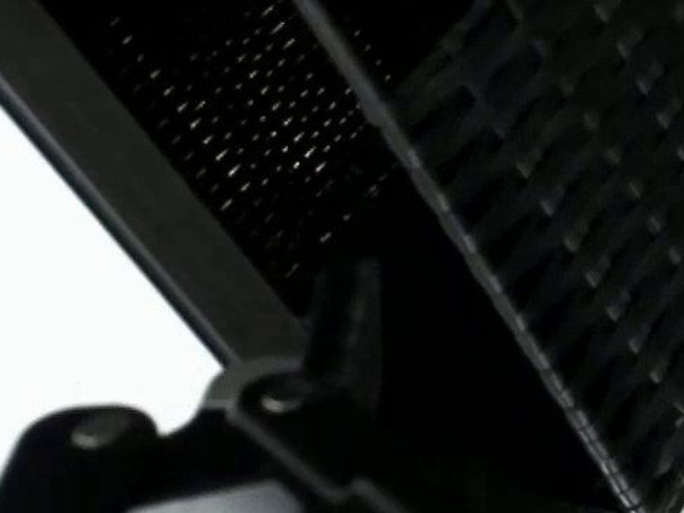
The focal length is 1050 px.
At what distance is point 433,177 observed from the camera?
0.207m

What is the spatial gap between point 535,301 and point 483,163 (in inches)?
1.25

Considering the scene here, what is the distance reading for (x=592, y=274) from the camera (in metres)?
0.229

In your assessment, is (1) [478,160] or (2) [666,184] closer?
(1) [478,160]

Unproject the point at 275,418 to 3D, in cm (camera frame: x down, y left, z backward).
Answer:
(1.7, 0.7, -11.4)

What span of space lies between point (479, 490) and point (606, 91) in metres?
0.161

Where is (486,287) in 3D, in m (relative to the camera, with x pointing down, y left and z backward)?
(0.006, -0.030, -0.216)

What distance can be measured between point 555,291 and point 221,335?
0.071 m

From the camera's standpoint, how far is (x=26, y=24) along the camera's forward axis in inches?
7.78

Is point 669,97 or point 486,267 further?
point 669,97

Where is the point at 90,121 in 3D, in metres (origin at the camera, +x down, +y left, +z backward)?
(-0.026, 0.046, -0.202)

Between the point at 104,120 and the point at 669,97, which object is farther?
the point at 669,97

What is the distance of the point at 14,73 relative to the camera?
0.196 meters

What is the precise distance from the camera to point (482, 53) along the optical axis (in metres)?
0.215

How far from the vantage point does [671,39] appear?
0.249 m

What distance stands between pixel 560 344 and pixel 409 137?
57 mm

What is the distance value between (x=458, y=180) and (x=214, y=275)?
2.04 inches

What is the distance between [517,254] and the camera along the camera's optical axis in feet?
0.712

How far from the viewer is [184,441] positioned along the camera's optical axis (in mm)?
119

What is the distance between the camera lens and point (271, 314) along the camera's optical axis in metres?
0.215

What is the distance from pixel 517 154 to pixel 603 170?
0.027 meters
